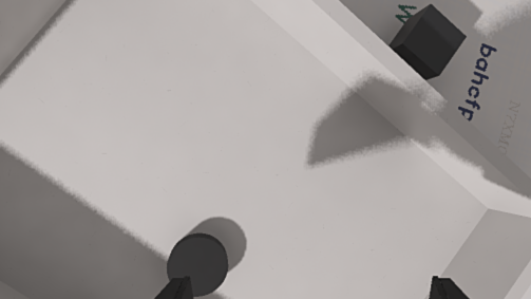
Question: What lateral offset do the fingertips have to make up to be aligned with the cap?
Answer: Left: 5.3 cm.

Question: What lateral offset separates the block from the gripper's fingertips?
Answer: Right: 5.8 cm.

Question: I need to know which of point column 178, row 94 and the bin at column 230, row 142 is closer to the gripper fingertips.
Answer: The bin.

Question: Does point column 0, row 187 lie closer than 7 cm to the tips of the claw?
Answer: No.

Question: Do the fingers need to come up or go down in the wrist cam's view to aim at the block?
Answer: Up.

Question: In the direction the gripper is pointing, how far off is the cap?
Answer: 5.0 cm.

